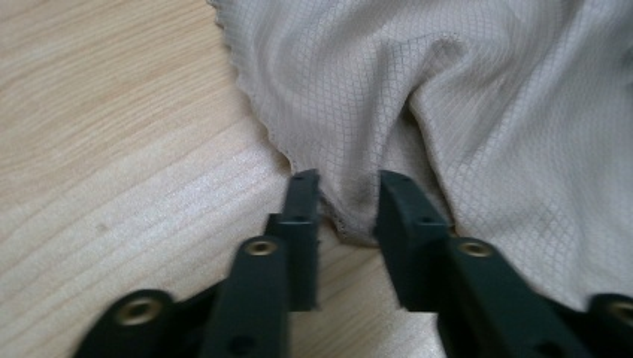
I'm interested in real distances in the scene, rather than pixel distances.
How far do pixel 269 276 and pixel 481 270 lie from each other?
0.040 meters

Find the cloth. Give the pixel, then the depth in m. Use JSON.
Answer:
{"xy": [478, 112], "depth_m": 0.119}

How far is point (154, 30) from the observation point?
136 millimetres

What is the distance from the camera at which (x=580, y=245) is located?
0.320 feet

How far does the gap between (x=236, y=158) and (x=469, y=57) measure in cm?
9.6

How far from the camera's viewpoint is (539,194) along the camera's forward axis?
0.336 ft

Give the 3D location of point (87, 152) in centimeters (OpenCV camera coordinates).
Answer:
(-8.3, -1.0, 11.6)

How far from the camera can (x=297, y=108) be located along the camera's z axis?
11.2 cm

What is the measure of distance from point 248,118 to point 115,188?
0.173 ft

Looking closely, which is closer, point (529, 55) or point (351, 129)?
point (351, 129)

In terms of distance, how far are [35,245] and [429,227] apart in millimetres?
121

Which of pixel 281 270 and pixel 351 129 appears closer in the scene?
pixel 281 270

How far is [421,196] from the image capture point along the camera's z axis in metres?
0.083

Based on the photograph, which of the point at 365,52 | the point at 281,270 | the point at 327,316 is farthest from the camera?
the point at 365,52

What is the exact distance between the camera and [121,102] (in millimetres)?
124

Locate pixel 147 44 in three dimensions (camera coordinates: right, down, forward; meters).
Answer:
(-0.071, -0.056, 0.134)

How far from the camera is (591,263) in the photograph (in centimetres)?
9.7

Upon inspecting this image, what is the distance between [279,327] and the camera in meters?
0.051
